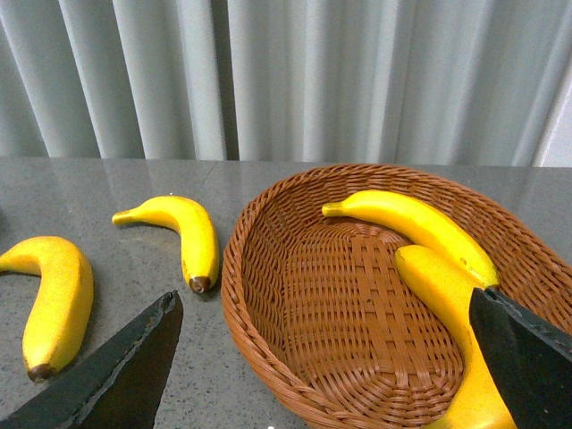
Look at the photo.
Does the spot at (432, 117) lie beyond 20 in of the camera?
Yes
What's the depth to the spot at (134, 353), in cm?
7.4 cm
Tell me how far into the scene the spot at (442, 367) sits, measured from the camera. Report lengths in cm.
25.0 cm
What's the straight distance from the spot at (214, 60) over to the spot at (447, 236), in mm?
442 mm
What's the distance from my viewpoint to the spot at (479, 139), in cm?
63.0 cm
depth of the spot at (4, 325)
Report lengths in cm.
30.0 cm
